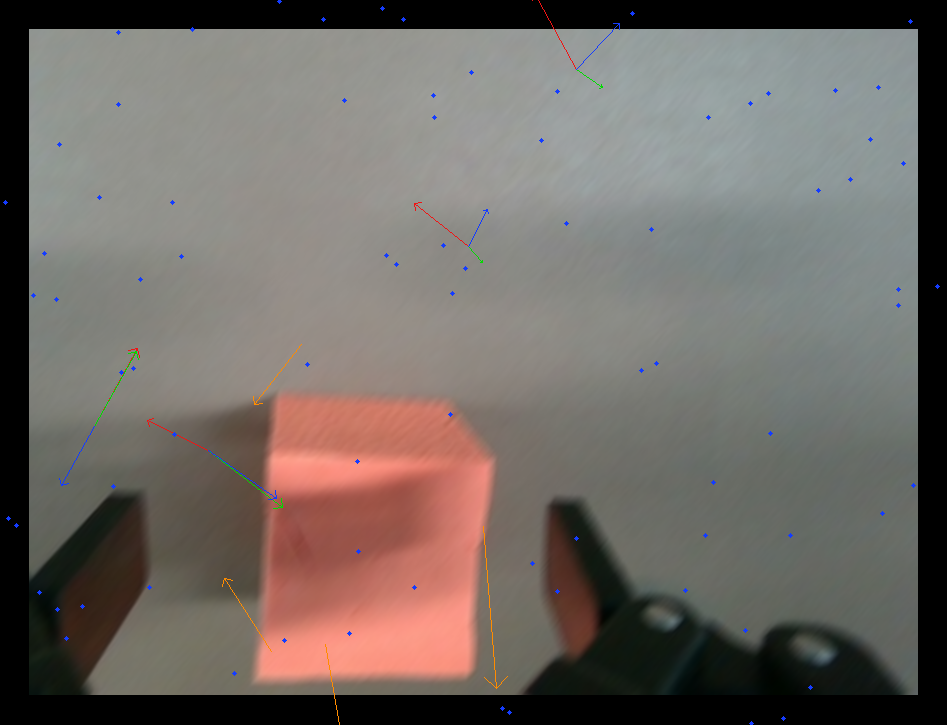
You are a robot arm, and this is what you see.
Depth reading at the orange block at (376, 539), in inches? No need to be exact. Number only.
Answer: 7
